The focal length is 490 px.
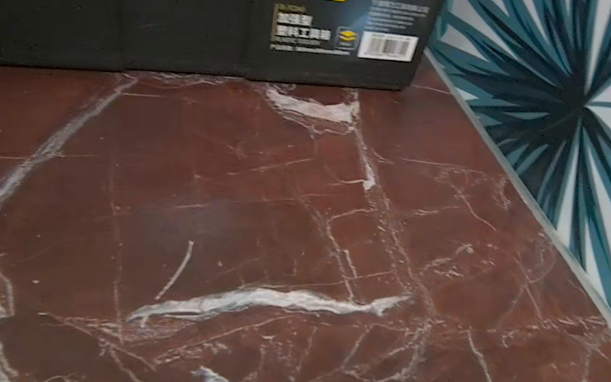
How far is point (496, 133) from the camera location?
17.93 inches

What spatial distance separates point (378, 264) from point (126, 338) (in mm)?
126

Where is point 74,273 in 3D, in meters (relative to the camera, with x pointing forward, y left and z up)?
(0.245, 0.098, -0.035)

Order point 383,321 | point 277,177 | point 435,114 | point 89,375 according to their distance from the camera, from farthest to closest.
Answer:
point 435,114 → point 277,177 → point 383,321 → point 89,375

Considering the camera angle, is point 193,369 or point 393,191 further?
point 393,191

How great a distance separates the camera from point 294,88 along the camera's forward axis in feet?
1.211

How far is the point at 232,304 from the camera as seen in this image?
246 millimetres

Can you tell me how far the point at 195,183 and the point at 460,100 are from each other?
0.237m

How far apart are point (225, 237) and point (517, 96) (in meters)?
0.295

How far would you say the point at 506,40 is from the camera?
429 mm

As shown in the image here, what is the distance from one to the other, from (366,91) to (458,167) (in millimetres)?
94

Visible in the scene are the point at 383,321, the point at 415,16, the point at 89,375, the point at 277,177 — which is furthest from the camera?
the point at 415,16

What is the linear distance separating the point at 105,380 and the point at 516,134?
36.5cm

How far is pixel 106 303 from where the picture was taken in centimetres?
23.8

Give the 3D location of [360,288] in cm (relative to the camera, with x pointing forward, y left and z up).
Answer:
(26.2, -3.1, -4.9)

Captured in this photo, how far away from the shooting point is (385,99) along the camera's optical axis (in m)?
0.384

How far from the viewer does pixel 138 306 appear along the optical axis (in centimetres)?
23.9

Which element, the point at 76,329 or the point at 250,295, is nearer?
the point at 76,329

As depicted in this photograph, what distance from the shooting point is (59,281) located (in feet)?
0.794

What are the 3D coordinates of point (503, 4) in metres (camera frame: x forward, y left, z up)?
(0.428, -0.183, 0.161)

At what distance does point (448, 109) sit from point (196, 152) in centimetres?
20.1

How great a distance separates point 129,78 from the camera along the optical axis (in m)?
0.340

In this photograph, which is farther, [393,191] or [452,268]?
[393,191]
